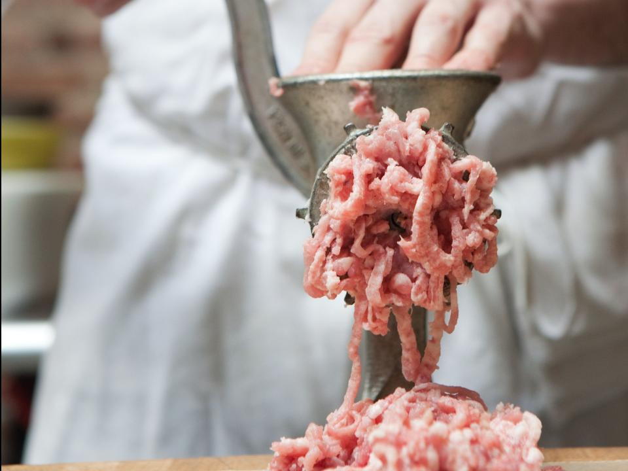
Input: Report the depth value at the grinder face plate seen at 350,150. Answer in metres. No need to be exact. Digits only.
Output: 0.47
